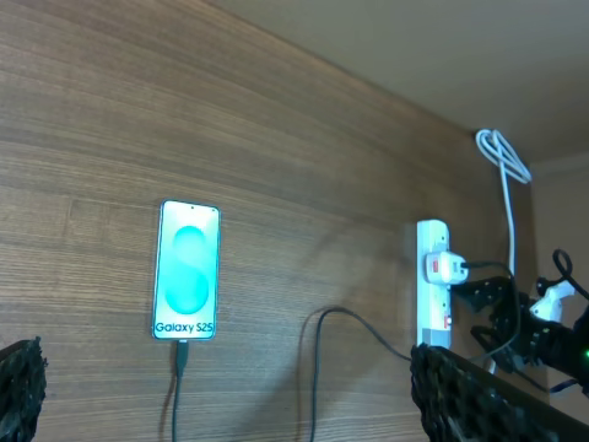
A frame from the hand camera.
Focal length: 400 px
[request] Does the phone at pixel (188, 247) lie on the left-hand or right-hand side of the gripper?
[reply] Left!
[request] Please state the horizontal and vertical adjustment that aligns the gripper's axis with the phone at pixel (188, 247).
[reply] Move 0.052 meters left and 0.143 meters down.
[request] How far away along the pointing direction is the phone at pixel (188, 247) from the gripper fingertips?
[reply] Around 0.307 meters to go.
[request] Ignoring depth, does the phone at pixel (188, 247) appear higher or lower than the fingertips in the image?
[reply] The phone at pixel (188, 247) is higher in the image.
